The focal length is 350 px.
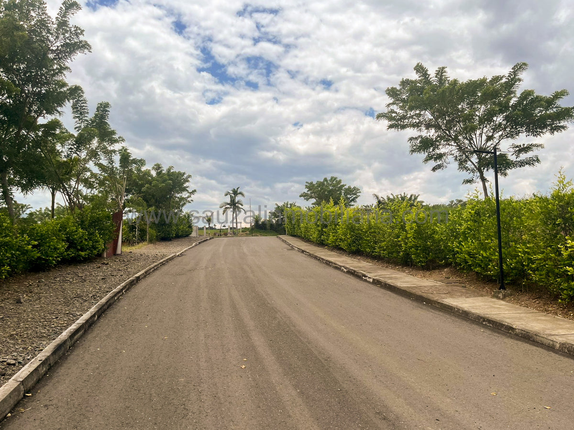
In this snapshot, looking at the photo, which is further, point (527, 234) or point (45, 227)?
point (45, 227)

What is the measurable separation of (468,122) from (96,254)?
25388 mm

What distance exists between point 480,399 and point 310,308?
399cm

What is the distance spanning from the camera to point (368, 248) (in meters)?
16.0

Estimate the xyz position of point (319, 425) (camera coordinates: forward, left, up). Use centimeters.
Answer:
(309, -29, -188)

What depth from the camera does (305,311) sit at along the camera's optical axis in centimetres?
708

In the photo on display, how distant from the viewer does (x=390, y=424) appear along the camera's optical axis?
122 inches

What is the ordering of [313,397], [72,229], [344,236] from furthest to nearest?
1. [344,236]
2. [72,229]
3. [313,397]

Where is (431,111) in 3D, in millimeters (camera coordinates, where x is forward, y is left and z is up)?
(26734, -11154, 7983)

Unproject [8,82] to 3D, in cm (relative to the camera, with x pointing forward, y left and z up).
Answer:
(1653, 1326, 633)

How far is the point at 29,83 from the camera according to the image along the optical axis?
1880 centimetres

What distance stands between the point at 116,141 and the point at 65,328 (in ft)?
73.7

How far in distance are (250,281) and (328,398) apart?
23.1ft

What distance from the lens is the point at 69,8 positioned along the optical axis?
64.4ft

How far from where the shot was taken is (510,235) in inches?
337

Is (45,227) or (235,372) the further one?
(45,227)

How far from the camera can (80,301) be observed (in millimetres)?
7559

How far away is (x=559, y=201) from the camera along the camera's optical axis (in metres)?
6.91

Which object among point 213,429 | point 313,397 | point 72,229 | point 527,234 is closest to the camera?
point 213,429

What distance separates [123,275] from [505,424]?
1044 centimetres

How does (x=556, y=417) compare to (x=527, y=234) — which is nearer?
(x=556, y=417)

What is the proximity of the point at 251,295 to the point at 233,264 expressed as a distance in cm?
616

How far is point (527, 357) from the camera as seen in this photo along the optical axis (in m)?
4.76
